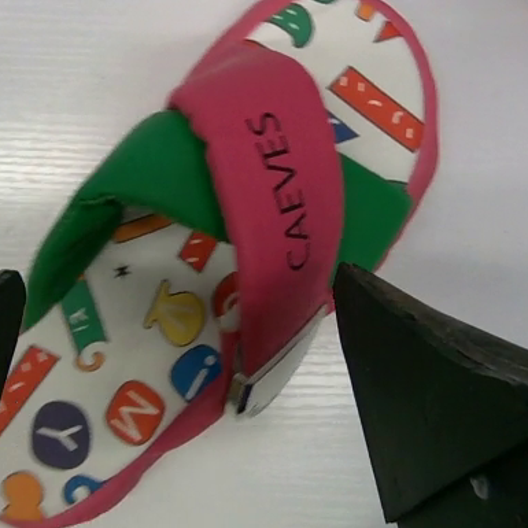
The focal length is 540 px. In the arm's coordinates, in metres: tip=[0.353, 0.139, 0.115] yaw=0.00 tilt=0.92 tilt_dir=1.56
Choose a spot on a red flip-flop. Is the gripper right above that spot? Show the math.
Red flip-flop: pixel (276, 151)
Spot straight below the gripper: (181, 266)
Offset right in the image: about 0.029 m
Offset up in the image: about 0.036 m
Image right, in the arm's axes = (cos(yaw), sin(yaw)) = (cos(0.00), sin(0.00)) = (1.000, 0.000)
Image up, in the arm's axes = (-sin(yaw), cos(yaw)) = (0.000, 1.000)
Move = offset right * image right + offset up * image up = 0.029 * (1.000, 0.000) + 0.036 * (0.000, 1.000) = (0.029, 0.036) m
New position = tip + move = (0.353, 0.139) + (0.029, 0.036) = (0.382, 0.175) m
Length of the move = sqrt(0.029^2 + 0.036^2) = 0.046 m
Lined up (within 0.02 m)? 0.046 >= 0.02, so no
